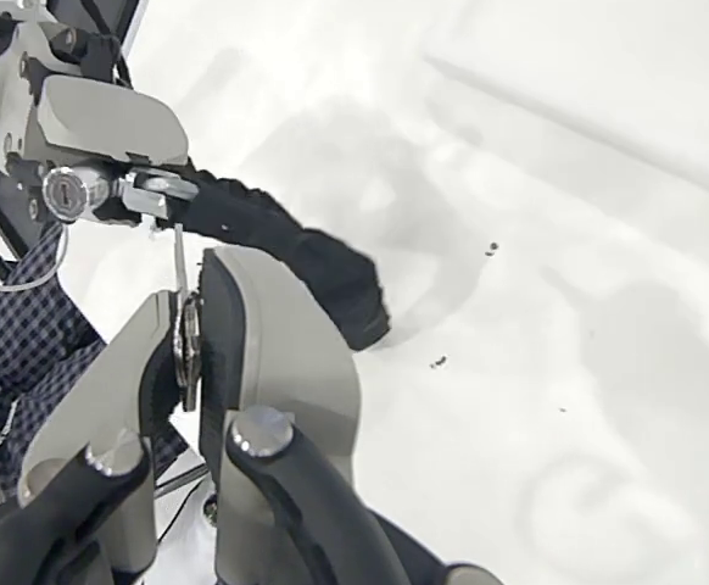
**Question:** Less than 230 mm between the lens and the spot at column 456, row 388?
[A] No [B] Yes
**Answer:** A

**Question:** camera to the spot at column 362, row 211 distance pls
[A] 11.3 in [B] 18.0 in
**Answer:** B

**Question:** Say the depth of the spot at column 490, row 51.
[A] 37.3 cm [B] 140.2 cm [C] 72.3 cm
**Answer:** A

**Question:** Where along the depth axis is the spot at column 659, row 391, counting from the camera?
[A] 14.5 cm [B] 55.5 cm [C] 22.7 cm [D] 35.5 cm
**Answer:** D

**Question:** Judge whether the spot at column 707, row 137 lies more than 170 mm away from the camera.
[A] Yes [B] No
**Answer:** A

